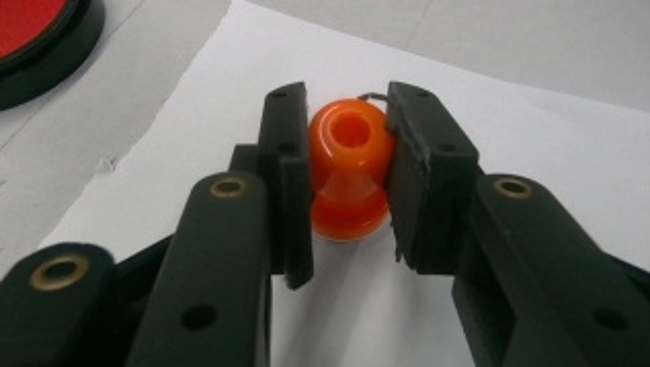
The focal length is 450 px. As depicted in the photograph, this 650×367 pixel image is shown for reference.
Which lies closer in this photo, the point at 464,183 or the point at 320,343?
the point at 464,183

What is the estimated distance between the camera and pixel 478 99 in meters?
0.135

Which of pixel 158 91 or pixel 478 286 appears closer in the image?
pixel 478 286

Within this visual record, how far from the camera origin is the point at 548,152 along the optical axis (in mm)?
126

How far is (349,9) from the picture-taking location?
15.2 cm

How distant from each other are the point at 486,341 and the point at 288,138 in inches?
1.84

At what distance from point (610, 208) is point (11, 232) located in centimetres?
15.8

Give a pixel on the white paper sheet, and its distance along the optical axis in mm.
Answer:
[601, 165], 125 mm

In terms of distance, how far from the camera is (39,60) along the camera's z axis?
12.7 cm

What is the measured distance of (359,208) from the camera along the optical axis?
10.0 cm

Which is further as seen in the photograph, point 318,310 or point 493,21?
point 493,21

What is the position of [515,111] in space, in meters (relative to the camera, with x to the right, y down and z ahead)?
(0.057, -0.021, 0.133)

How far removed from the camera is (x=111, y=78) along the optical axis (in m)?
0.137

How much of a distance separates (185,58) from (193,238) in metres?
0.097

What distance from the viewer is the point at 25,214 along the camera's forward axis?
11.7cm

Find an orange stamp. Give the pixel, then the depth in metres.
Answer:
(349, 167), 0.091 metres

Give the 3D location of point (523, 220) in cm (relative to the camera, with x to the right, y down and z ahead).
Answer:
(2.9, 0.5, 6.6)

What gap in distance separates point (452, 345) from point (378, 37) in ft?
0.314

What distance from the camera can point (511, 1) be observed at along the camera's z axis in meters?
0.154
